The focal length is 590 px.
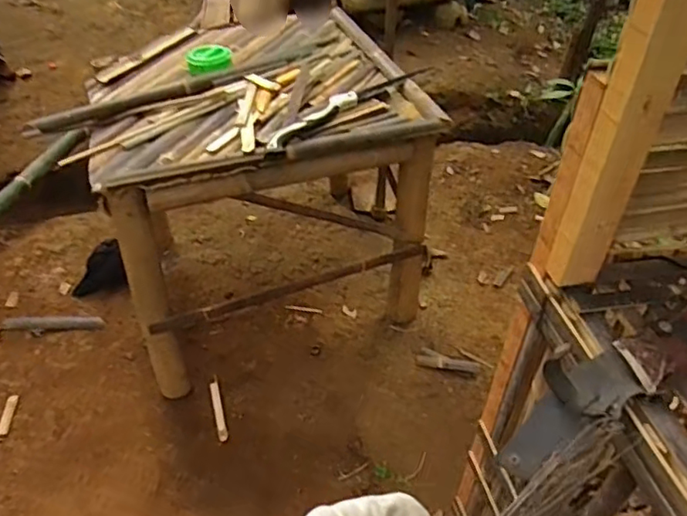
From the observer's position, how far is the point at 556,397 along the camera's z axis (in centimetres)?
60.2

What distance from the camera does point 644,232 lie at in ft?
2.610

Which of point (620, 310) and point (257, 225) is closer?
point (620, 310)

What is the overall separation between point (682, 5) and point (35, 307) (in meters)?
1.928

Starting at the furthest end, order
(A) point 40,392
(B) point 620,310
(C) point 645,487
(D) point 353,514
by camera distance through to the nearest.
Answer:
(A) point 40,392, (B) point 620,310, (C) point 645,487, (D) point 353,514

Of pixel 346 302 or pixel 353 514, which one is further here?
pixel 346 302

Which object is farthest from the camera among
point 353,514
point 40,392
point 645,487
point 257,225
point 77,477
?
point 257,225

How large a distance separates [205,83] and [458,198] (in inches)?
46.19

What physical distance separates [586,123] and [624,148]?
1.99 inches

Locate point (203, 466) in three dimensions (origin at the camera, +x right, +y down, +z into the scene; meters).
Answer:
(-0.352, 0.522, 1.482)

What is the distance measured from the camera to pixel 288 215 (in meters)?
2.237

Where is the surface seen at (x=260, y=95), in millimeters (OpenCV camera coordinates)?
(-204, -400, 1453)

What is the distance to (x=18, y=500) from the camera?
1.429 m

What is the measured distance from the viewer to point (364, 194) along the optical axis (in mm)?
2298

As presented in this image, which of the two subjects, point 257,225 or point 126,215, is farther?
point 257,225

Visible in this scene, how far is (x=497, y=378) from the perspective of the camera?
903mm

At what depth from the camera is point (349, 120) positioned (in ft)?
4.501

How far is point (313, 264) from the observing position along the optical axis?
2.005 metres

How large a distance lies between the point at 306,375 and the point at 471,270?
0.669m

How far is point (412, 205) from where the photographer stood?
151.6 cm

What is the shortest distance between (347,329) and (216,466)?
53.9cm

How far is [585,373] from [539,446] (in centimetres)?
9.2

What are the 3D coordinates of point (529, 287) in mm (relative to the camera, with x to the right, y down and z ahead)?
(238, 38, 757)
